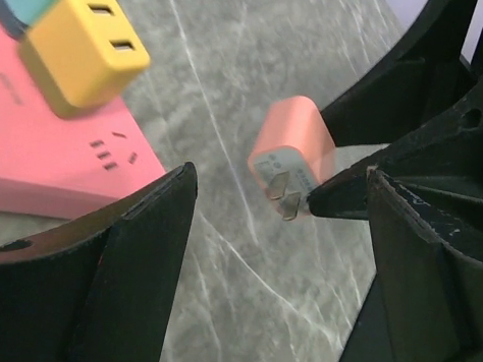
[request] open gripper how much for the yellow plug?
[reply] roughly 4.8 centimetres
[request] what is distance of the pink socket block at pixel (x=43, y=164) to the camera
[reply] roughly 16.8 centimetres
